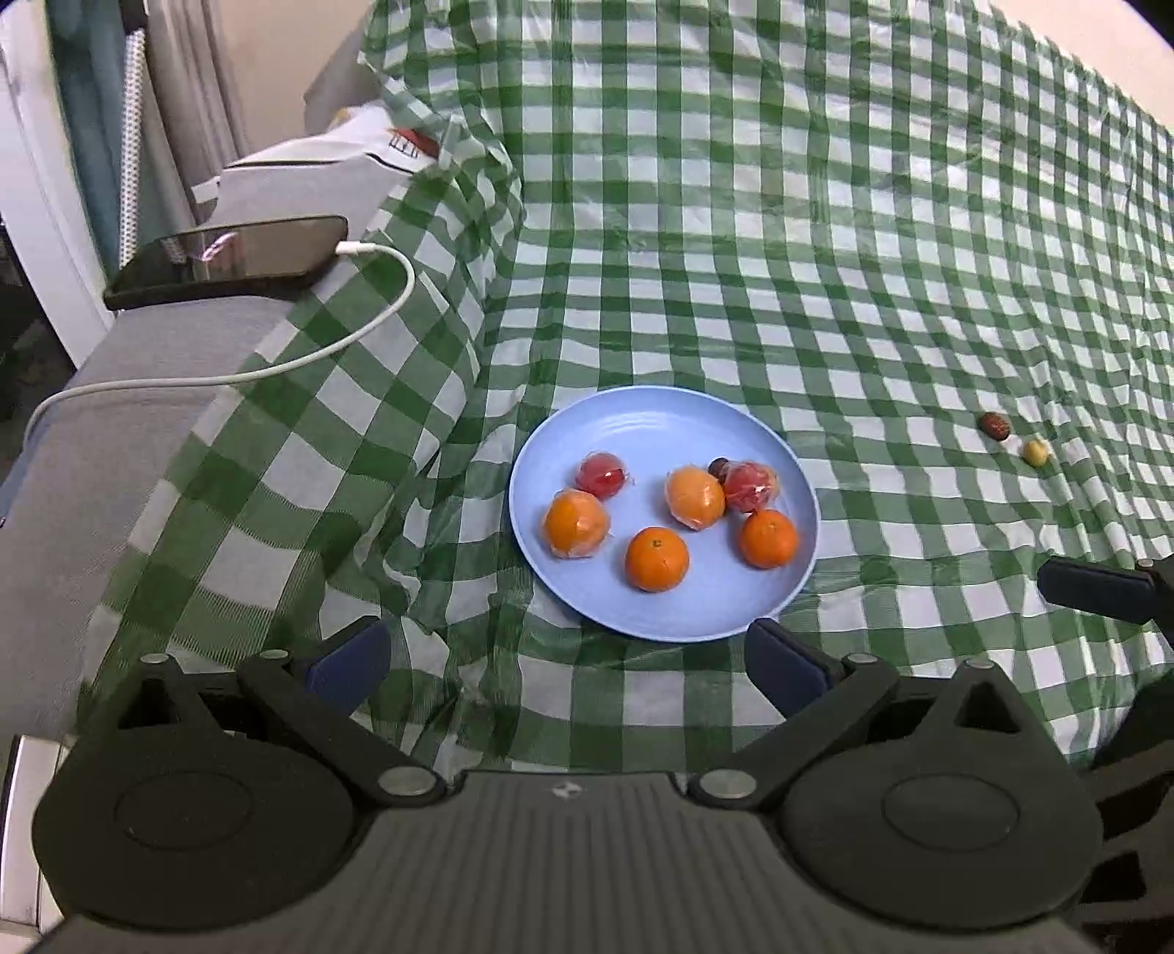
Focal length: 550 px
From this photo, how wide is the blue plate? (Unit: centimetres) About 19.7 cm.
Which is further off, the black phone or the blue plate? The blue plate is deeper.
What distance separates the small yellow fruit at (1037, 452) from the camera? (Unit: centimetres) That's 37.7 cm.
